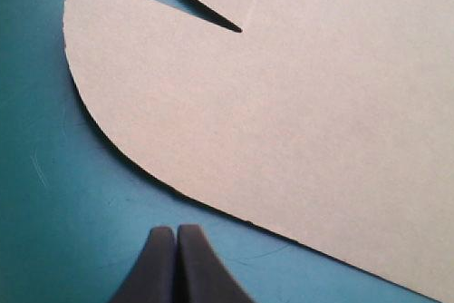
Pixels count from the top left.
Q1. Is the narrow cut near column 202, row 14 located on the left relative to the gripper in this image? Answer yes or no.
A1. No

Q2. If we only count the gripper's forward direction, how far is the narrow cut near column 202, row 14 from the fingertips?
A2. 16.2 cm in the pointing direction.

